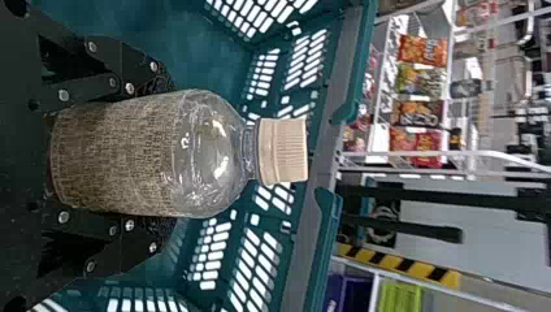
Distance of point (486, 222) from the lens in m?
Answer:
1.62
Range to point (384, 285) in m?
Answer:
1.59
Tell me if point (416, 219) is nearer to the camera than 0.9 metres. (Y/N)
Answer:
N
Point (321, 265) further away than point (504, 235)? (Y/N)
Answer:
N
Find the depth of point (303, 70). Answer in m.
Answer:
0.40
